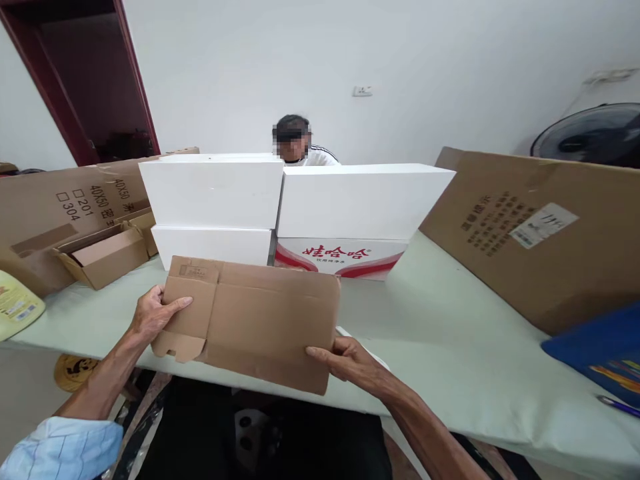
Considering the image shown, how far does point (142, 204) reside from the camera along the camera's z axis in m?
0.64

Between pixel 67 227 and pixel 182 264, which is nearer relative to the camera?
pixel 182 264

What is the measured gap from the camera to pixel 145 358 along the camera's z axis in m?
0.32

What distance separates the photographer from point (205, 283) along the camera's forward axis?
0.35 metres

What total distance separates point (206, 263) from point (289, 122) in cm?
109.5

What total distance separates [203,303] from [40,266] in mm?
524

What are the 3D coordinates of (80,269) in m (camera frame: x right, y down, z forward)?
(-0.608, 0.107, 0.363)

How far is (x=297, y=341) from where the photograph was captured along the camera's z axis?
1.161 ft

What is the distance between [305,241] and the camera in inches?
25.32

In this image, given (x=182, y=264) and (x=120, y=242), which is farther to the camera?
(x=120, y=242)

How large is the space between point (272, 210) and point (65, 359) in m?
0.93

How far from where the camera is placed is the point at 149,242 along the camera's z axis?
583 millimetres

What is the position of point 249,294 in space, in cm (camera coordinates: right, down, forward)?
(-11.8, 13.0, 35.7)

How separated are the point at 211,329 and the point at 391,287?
22.28 inches

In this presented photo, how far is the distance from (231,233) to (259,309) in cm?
31.9

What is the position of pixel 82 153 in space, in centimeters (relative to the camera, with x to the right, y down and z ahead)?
(-206.9, -108.1, 126.4)

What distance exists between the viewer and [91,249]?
1.297 ft

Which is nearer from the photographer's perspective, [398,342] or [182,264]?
[182,264]

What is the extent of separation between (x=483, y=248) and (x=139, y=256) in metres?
1.11

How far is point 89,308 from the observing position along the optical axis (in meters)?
0.39

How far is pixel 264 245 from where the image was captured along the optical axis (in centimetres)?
61.2
